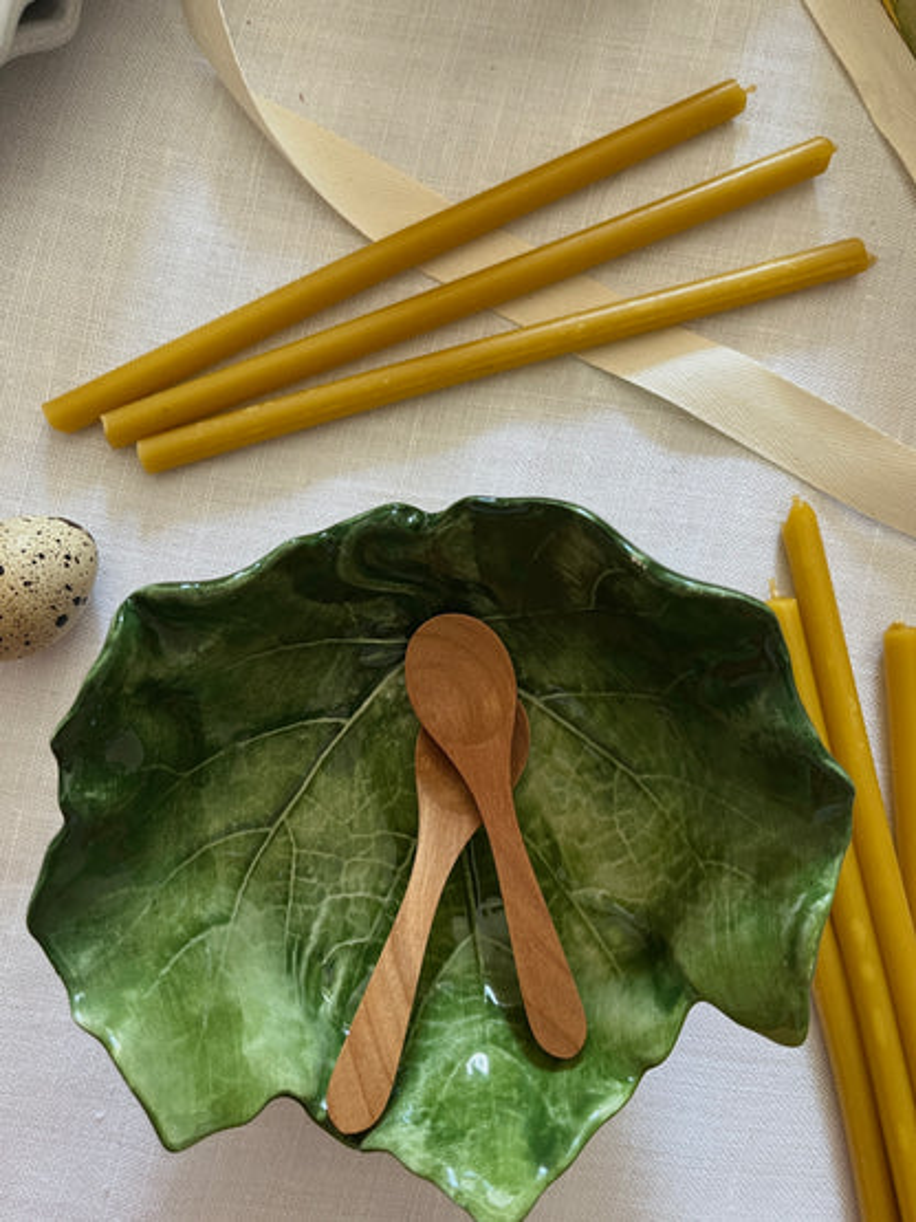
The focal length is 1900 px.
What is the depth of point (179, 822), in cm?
38.0
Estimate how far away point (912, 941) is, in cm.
39.9
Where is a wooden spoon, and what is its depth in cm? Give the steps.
Pixel: (481, 756)
Edge pixels: (441, 615), (569, 1055)
Apparent size = sqrt((569 - 441)^2 + (1055 - 615)^2) = 458 px
True size ≈ 9.2 cm
Depth = focal length * true size / apparent size = 1900 * 9.2 / 458 = 38.2 cm
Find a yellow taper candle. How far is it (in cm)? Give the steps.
Pixel: (465, 296)
Edge pixels: (108, 434), (829, 150)
Apparent size = sqrt((829 - 108)^2 + (434 - 150)^2) = 775 px
True size ≈ 16.4 cm
Depth = focal length * true size / apparent size = 1900 * 16.4 / 775 = 40.2 cm
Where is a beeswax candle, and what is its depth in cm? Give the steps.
Pixel: (500, 357)
Edge pixels: (137, 450), (864, 252)
Apparent size = sqrt((864 - 137)^2 + (450 - 252)^2) = 753 px
True size ≈ 15.9 cm
Depth = focal length * true size / apparent size = 1900 * 15.9 / 753 = 40.1 cm
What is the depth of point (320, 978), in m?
0.385
